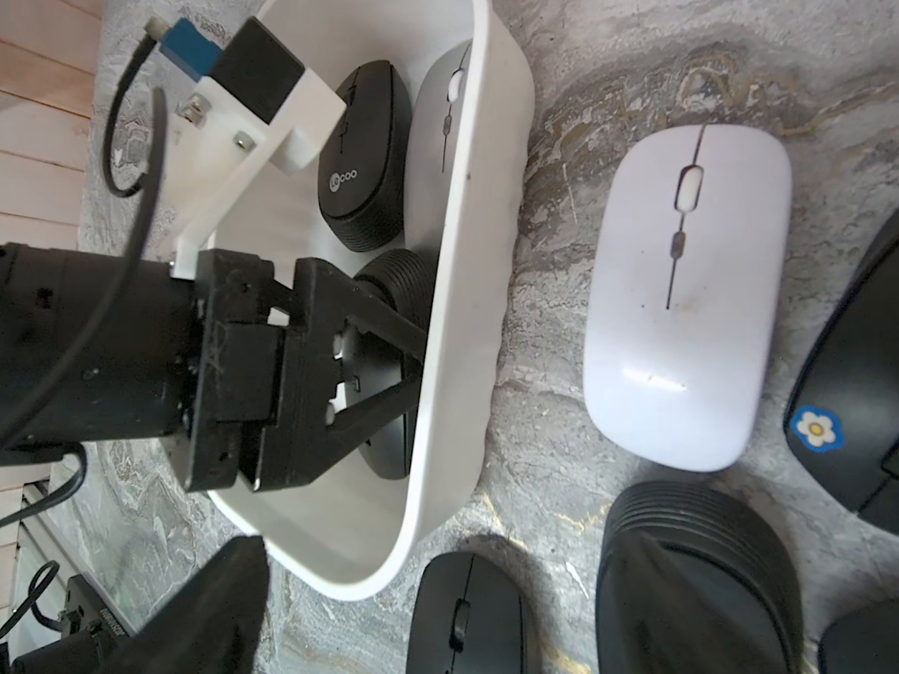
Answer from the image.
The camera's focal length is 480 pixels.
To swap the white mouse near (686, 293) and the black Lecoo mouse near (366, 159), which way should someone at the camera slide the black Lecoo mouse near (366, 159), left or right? right
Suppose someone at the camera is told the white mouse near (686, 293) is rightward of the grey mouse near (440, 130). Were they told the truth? yes
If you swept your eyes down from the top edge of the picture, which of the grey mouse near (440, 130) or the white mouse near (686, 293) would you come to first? the grey mouse
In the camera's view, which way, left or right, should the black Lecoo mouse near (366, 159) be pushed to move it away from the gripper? left
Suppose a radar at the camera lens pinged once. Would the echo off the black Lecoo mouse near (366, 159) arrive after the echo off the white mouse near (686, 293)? yes
